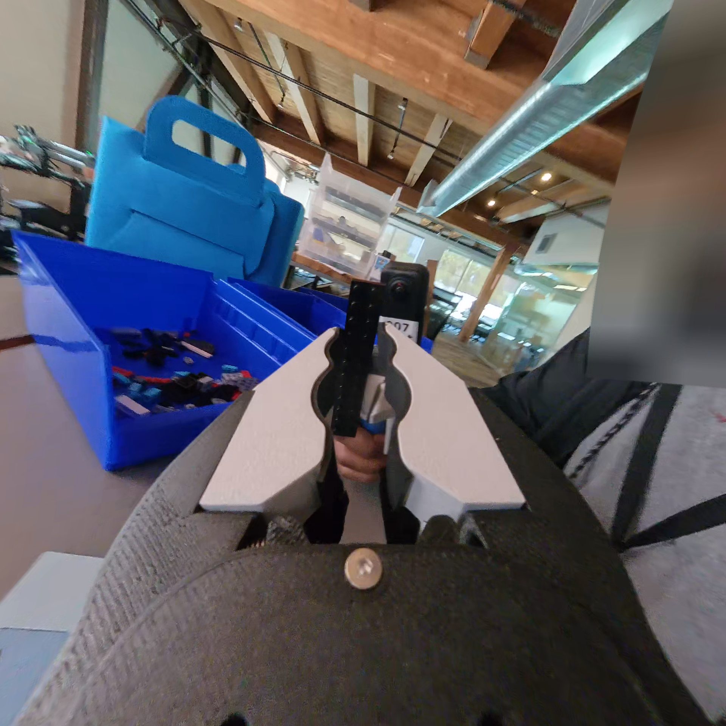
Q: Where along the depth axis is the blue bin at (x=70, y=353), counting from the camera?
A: Approx. 23.4 centimetres.
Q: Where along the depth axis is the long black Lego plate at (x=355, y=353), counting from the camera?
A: Approx. 15.0 centimetres.
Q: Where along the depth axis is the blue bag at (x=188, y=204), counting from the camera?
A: Approx. 50.7 centimetres.
